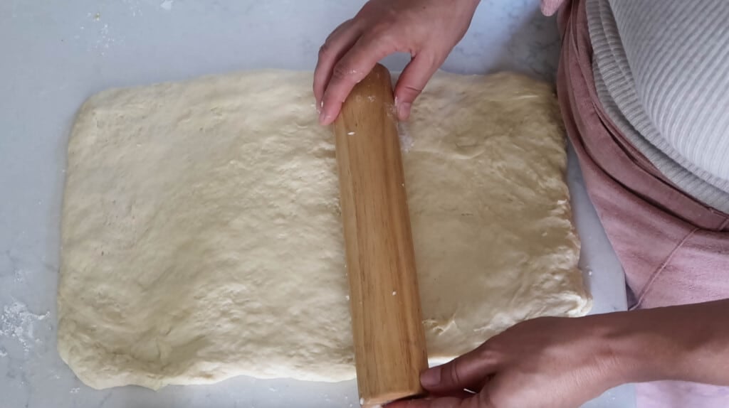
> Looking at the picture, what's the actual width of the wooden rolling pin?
Roughly 5.2 centimetres
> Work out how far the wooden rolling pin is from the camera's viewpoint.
Roughly 70.0 centimetres
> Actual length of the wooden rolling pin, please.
Roughly 27.2 centimetres
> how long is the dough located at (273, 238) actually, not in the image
Roughly 45.7 centimetres
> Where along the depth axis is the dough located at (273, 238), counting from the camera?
Roughly 76.3 centimetres
